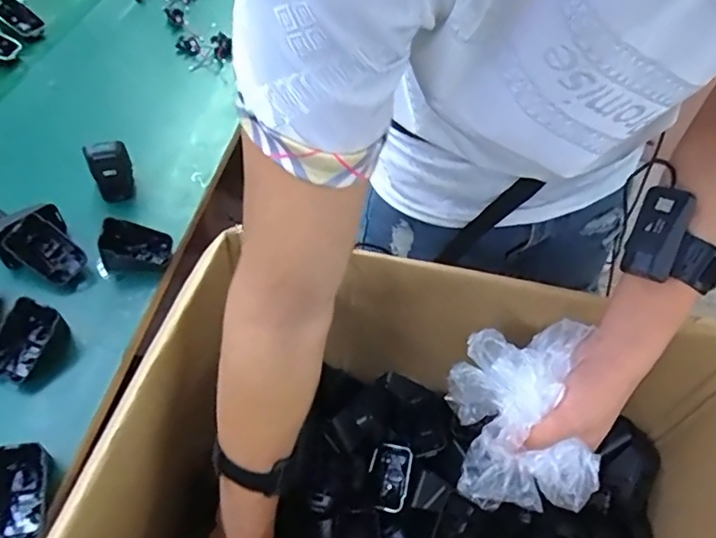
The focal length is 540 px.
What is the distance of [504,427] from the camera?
0.445 meters

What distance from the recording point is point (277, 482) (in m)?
0.438

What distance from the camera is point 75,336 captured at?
505 millimetres

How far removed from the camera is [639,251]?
1.318 feet

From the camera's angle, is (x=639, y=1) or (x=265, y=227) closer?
(x=639, y=1)

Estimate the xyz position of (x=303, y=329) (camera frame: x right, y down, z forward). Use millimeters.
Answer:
(-39, 43, 379)

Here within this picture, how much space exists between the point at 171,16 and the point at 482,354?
2.331 ft

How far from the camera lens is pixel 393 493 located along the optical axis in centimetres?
59.5

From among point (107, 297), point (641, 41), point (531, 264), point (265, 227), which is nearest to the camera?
point (641, 41)

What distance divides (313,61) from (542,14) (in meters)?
0.121

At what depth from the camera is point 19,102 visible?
2.347 ft

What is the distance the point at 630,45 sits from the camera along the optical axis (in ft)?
0.891

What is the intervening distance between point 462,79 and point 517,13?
2.28 inches

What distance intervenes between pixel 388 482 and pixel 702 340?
1.170 feet

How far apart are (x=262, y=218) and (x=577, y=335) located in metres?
0.276

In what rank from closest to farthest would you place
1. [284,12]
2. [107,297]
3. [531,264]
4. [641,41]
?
[284,12]
[641,41]
[107,297]
[531,264]

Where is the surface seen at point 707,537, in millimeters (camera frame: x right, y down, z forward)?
(331, 255, 514)

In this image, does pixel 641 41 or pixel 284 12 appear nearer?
pixel 284 12

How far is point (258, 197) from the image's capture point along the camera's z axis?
32.7 cm

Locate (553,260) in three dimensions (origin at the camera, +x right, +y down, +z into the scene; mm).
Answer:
(238, -10, 658)

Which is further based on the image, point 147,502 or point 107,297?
point 107,297

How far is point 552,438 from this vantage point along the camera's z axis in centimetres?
42.7

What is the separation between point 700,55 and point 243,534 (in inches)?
18.58
